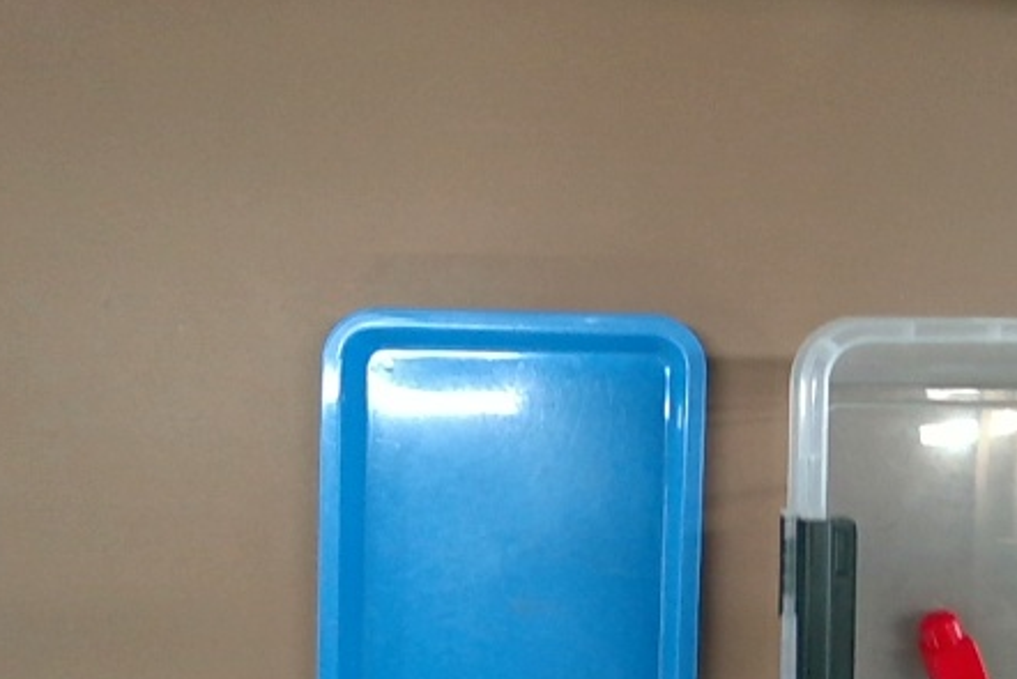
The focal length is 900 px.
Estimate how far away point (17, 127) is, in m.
0.642
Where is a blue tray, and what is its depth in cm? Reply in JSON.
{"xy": [509, 569], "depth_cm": 64.6}
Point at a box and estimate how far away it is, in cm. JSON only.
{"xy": [969, 443], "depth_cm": 62.9}
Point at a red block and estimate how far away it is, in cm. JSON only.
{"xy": [949, 654], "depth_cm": 60.5}
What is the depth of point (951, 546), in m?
0.633
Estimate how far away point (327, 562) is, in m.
0.628
